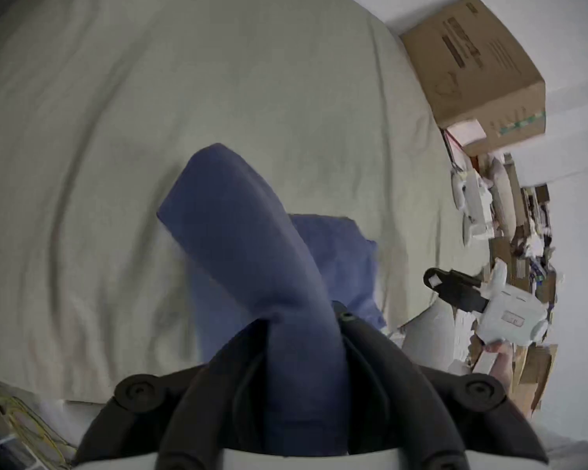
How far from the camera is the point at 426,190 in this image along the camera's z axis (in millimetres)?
491

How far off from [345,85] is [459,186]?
54.5cm

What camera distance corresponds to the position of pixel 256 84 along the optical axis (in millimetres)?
272

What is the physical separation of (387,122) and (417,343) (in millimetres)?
513

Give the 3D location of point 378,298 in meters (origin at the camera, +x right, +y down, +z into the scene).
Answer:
(0.138, 0.108, 0.345)

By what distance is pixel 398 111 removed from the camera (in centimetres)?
48.4

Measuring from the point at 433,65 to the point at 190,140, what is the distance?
1.01 meters

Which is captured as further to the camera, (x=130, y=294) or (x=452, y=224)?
(x=452, y=224)

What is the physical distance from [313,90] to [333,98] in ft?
0.15

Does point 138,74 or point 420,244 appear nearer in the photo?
point 138,74

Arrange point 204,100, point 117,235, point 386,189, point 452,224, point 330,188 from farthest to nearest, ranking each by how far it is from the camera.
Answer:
point 452,224, point 386,189, point 330,188, point 204,100, point 117,235

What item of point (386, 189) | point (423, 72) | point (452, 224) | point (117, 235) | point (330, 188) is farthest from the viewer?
point (423, 72)

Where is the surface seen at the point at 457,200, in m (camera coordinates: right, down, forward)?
(0.560, -0.109, 0.620)

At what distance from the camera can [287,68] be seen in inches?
12.02

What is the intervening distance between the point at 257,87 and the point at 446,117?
2.498 ft

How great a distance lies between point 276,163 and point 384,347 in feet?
0.83

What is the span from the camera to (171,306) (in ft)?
0.65

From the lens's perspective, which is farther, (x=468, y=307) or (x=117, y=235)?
(x=468, y=307)

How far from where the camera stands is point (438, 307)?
0.44 metres

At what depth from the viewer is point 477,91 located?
0.50 metres

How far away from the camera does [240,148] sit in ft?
0.83

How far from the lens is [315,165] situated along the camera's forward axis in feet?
1.01

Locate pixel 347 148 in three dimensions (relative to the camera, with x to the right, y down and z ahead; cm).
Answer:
(9.1, -14.6, 35.0)
